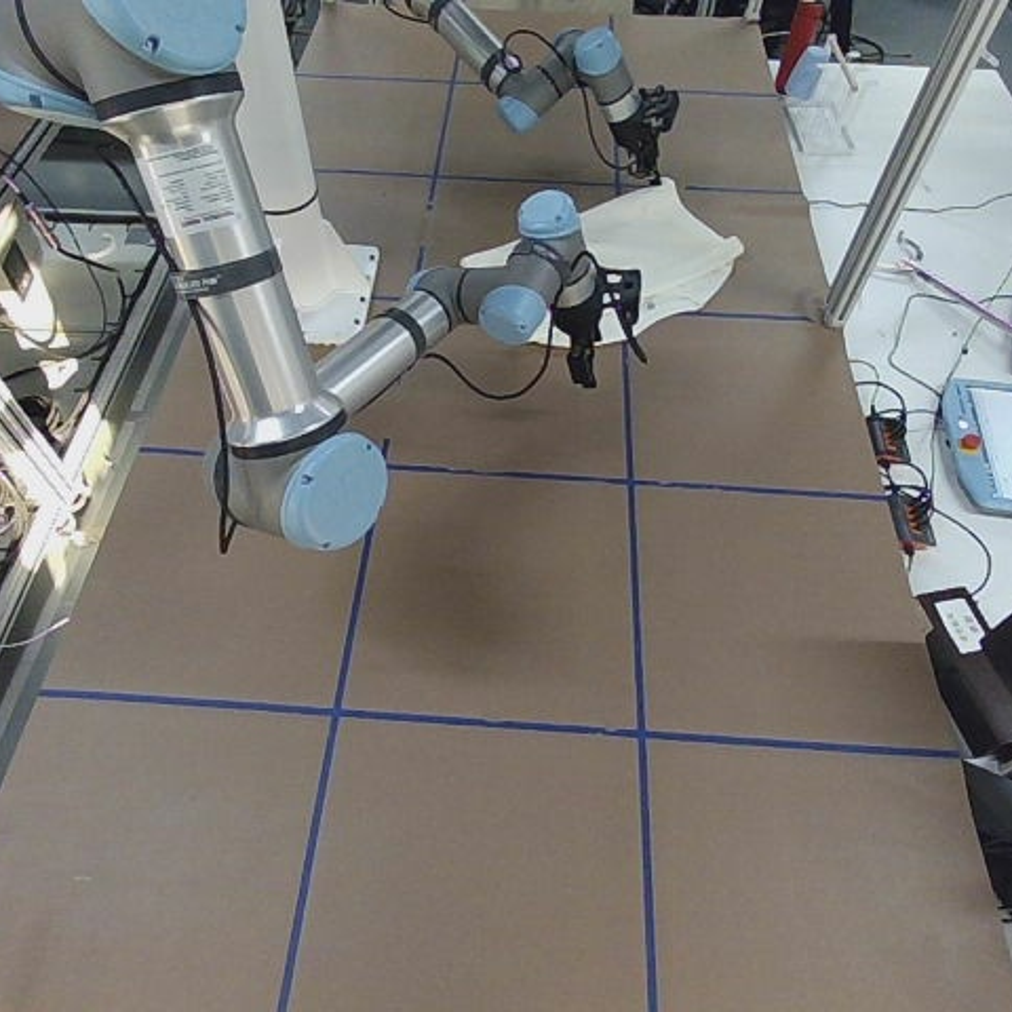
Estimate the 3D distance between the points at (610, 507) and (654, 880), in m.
0.527
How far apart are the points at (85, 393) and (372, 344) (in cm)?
168.3
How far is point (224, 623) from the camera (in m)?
1.092
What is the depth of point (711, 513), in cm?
120.1
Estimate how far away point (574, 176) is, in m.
1.711
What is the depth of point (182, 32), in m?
0.553
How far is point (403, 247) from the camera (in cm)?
156.6
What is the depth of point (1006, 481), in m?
1.326
